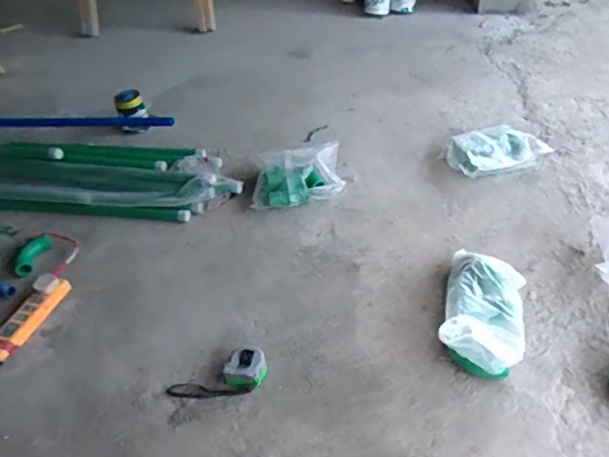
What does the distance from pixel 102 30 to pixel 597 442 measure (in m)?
2.32

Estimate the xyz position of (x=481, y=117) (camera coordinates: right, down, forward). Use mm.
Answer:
(507, -318, 1368)

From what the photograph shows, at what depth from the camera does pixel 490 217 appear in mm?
1053

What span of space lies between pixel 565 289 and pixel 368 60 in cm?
105.7

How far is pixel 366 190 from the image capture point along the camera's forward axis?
1170mm

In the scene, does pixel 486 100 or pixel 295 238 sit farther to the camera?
pixel 486 100

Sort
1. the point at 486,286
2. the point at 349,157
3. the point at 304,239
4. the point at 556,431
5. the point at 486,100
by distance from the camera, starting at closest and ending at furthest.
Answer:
the point at 556,431, the point at 486,286, the point at 304,239, the point at 349,157, the point at 486,100

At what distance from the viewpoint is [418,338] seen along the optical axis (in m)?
0.85

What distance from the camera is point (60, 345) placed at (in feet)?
3.06

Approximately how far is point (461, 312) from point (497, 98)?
85.8 centimetres

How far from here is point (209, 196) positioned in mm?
1163

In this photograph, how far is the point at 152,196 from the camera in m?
1.18

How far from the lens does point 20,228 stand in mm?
1240

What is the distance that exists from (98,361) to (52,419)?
0.12 metres

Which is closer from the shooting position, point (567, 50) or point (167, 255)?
point (167, 255)

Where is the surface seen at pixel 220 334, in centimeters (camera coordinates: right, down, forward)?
(-16.0, 20.3, 93.2)

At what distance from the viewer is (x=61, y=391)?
868 millimetres

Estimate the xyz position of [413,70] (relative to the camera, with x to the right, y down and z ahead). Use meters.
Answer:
(0.354, -0.513, 1.557)

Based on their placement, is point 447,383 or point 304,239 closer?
point 447,383

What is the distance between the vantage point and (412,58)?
1.62m

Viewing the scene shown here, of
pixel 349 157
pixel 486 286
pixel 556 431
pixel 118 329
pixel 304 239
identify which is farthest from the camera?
pixel 349 157

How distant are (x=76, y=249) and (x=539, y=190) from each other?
3.524ft

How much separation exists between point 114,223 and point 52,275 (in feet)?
0.80
